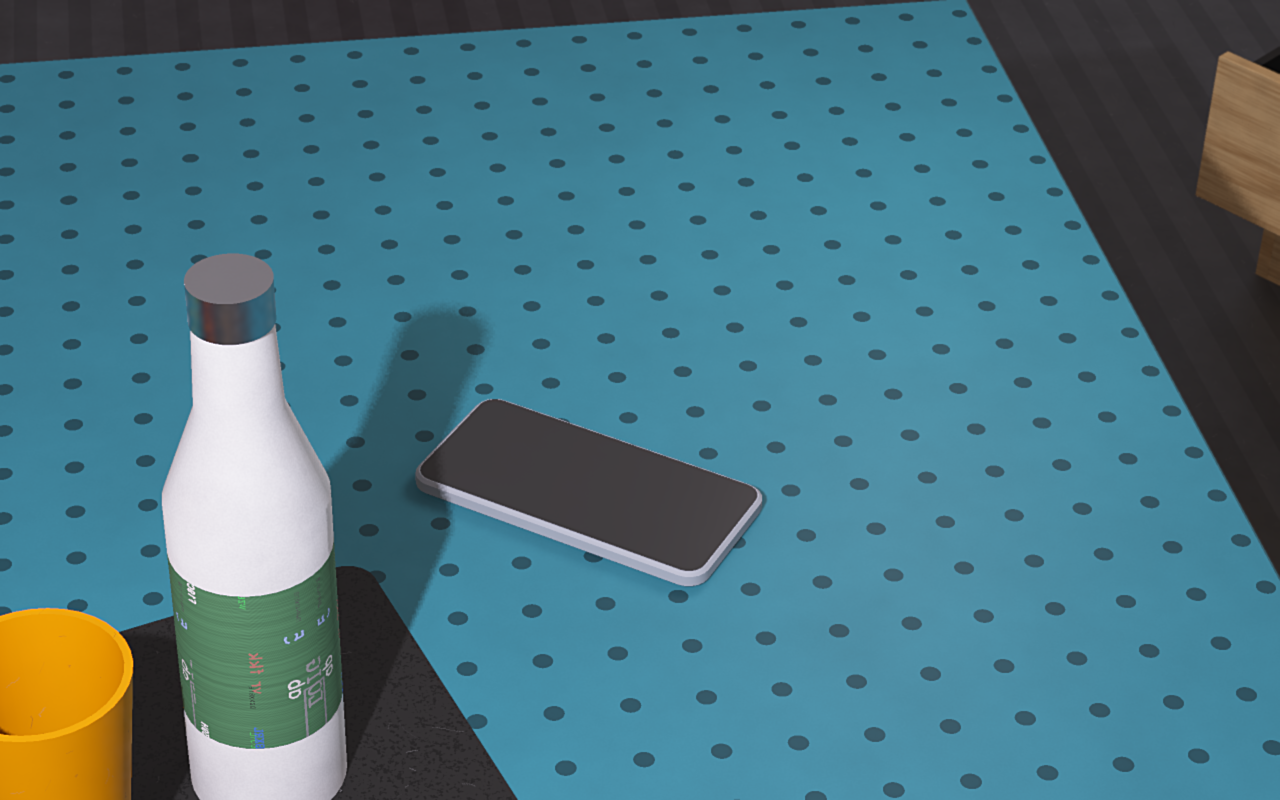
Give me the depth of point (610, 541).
117.7 cm
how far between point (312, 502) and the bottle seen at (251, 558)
2.9 cm
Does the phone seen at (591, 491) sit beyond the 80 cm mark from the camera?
Yep
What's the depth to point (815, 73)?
150.6 cm
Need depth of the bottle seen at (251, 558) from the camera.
97.3 cm
